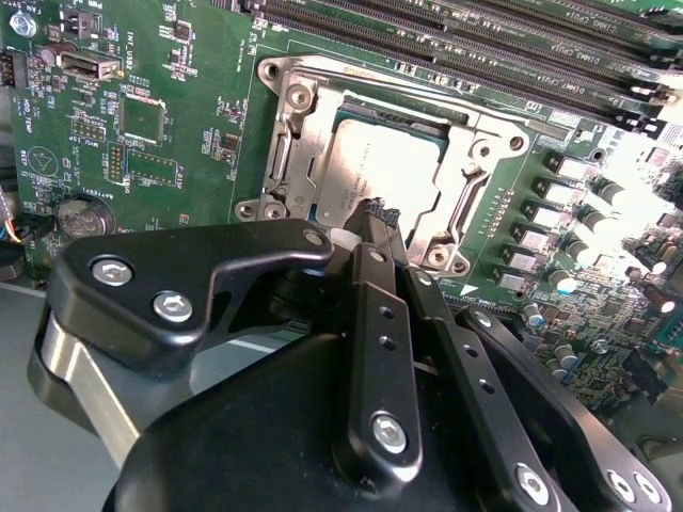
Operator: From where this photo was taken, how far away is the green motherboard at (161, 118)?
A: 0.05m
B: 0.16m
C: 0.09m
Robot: B
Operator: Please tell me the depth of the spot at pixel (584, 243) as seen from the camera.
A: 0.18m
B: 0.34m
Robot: A
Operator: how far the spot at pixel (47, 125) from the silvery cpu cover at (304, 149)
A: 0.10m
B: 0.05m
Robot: A
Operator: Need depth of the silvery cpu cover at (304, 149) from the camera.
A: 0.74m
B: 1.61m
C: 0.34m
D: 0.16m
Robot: D
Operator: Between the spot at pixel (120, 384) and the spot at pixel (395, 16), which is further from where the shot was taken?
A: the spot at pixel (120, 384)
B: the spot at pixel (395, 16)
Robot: B
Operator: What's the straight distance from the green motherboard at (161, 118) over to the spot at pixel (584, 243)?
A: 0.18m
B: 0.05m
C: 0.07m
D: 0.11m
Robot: A
